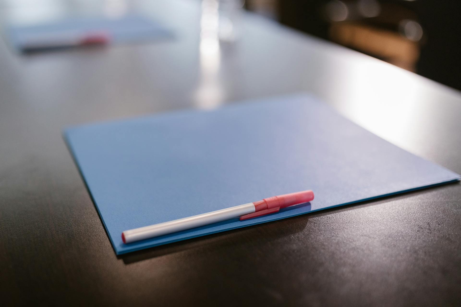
**I'd like the distance from the camera to the red pen in background at (64, 40). No need to be exact.**
99 cm

**Less than 100 cm from the camera: is that where the pen at (218, 216) is?**
yes

**If I drew a straight line from the pen at (218, 216) to the red pen in background at (64, 40), how long would it be? No need to be exact.**
57 cm

**How much distance separates the camera from the pen clip at (260, 213)? No need to be exact.**
53 cm

**At what distance from the camera does the blue paper at (92, 25) appear? No need to be exact.**
112 cm

**Where along the depth axis is the red pen cap at (279, 203), counting from the camera? No need to be exact.**
54 cm

